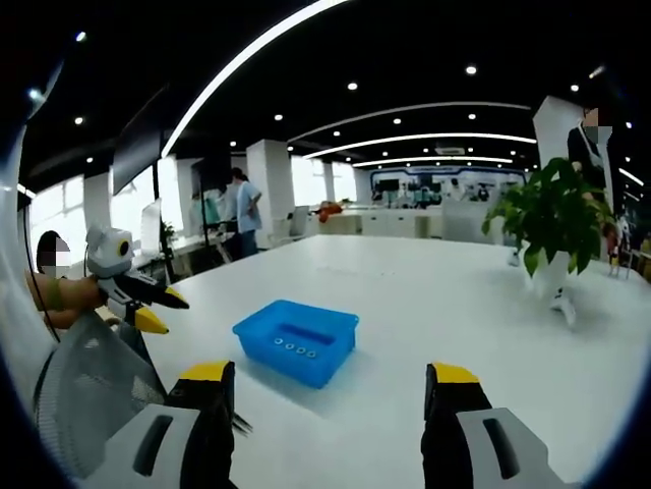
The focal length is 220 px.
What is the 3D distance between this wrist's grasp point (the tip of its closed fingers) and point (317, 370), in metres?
0.125

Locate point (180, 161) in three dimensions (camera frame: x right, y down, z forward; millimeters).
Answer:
(-2951, -1961, 3219)

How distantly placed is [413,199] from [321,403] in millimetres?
5195

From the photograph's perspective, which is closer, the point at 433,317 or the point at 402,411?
the point at 402,411

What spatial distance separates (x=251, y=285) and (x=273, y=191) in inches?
143.11

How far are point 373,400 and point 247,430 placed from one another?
0.508 feet

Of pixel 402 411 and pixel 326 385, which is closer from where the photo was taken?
pixel 402 411

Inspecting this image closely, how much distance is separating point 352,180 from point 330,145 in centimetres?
111.6

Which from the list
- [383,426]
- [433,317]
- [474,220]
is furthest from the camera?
[474,220]

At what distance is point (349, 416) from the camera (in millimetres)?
198

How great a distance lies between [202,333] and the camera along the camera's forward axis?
37.2 cm

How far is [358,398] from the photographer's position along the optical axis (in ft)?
0.729

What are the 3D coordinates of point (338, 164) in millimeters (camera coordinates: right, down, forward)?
(258, -2450, 5162)

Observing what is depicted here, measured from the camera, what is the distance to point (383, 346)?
12.45 inches

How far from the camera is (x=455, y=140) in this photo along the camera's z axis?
3.945 m

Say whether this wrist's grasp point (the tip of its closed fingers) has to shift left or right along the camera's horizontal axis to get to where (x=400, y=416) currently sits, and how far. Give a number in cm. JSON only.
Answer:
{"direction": "right", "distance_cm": 7.8}

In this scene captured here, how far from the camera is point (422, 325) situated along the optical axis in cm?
35.6

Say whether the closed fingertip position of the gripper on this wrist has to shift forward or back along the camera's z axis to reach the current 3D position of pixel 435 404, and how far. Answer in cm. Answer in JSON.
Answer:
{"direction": "back", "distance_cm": 3.8}

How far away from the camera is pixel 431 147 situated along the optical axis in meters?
4.415

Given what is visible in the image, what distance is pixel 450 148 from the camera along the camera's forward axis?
4.079m

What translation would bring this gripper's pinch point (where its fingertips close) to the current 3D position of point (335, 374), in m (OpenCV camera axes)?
(0.006, 0.097, 0.143)

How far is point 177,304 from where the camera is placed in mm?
281

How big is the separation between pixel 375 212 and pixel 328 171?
2.976m

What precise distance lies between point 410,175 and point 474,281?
5.044 metres

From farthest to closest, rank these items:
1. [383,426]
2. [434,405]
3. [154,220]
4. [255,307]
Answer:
[154,220]
[255,307]
[383,426]
[434,405]

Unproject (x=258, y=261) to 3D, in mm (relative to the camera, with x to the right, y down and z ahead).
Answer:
(-300, 7, 897)

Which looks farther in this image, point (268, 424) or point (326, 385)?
point (326, 385)
